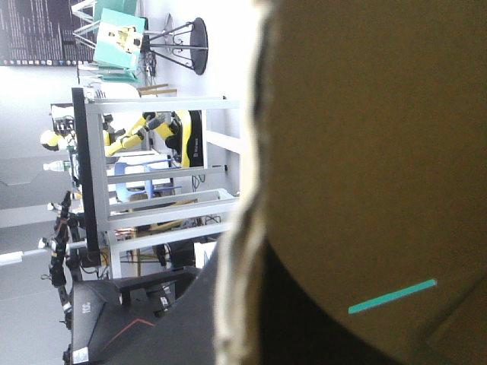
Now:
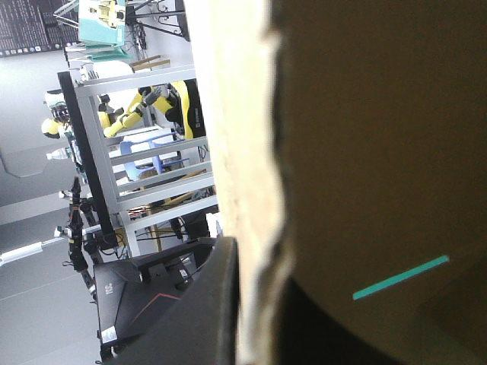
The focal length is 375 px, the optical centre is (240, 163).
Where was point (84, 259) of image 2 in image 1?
[64, 275]
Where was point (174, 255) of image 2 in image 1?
[157, 281]
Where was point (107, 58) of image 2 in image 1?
[117, 80]
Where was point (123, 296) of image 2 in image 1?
[100, 318]
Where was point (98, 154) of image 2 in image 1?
[97, 171]
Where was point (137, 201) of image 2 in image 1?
[126, 222]
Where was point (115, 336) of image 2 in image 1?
[86, 358]
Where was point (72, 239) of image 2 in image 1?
[55, 253]
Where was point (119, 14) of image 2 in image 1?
[135, 40]
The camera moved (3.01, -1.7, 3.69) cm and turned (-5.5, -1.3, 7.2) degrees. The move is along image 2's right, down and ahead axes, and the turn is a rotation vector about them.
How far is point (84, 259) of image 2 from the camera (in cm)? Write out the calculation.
Match in image 1: (64, 275)
Lens distortion: small
Corrected for the turn = (64, 275) rotated by (5.5, 1.3, -7.2) degrees = (91, 256)
Parallax in x = 91 − 84 = 7 px, too small to triangulate
Depth ≈ 258.8 cm
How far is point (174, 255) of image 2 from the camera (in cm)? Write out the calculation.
Match in image 1: (157, 281)
Lens distortion: small
Corrected for the turn = (157, 281) rotated by (5.5, 1.3, -7.2) degrees = (181, 251)
Parallax in x = 181 − 174 = 7 px, too small to triangulate
Depth ≈ 206.5 cm
